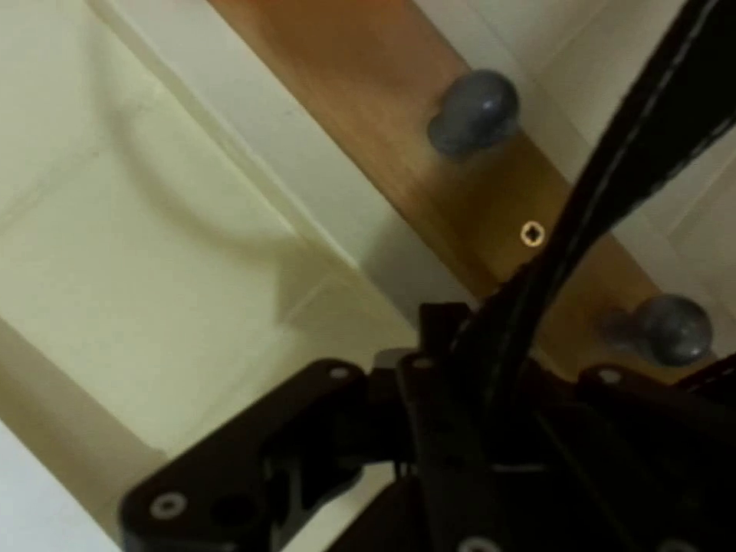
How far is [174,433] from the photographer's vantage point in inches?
6.96

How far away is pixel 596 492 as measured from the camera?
0.270 ft

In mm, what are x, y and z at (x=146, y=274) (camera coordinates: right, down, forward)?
(-71, 0, 177)

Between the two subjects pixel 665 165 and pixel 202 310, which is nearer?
pixel 665 165

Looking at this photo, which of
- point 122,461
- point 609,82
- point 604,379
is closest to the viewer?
point 604,379

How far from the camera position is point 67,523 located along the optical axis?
149 millimetres

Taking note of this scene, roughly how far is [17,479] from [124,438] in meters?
0.032

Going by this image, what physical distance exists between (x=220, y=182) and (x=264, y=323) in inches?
1.93

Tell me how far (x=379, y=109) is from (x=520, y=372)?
0.282 ft

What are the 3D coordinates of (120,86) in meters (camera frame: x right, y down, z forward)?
(-0.080, -0.061, 0.178)

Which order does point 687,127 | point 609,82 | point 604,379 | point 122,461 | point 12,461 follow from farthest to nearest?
point 609,82
point 122,461
point 12,461
point 604,379
point 687,127

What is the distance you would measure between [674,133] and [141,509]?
3.94 inches

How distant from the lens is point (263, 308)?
187mm

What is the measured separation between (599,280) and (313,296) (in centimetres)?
9.0

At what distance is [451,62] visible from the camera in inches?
6.61

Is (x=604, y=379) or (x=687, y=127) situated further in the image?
(x=604, y=379)

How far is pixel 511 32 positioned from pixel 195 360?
17.0cm

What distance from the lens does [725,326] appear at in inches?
8.37

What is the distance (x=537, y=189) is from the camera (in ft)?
0.564

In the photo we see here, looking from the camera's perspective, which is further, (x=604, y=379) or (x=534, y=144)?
(x=534, y=144)

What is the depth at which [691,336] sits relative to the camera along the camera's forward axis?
151 millimetres

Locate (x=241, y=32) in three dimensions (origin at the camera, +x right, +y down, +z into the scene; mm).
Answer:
(-37, -72, 164)

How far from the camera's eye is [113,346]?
17.4 cm
